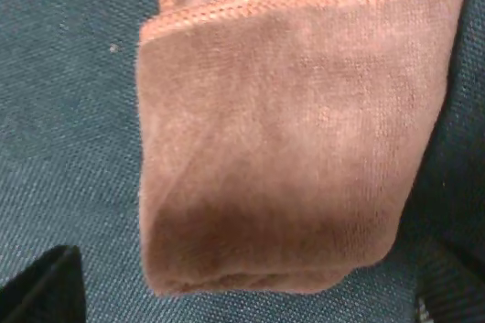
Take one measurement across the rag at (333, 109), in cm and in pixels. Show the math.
Real size ≈ 8.8 cm
Edge pixels: (138, 109), (440, 109)
Apparent size = 440 - 138 = 302 px
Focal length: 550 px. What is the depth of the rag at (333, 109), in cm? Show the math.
Distance from the camera = focal length * real size / apparent size = 550 * 8.8 / 302 = 16.0 cm
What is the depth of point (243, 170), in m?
0.155
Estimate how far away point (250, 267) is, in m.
0.159
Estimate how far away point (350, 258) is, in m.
0.168
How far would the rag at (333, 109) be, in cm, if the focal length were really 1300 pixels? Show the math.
Distance from the camera = focal length * real size / apparent size = 1300 * 8.8 / 302 = 37.9 cm
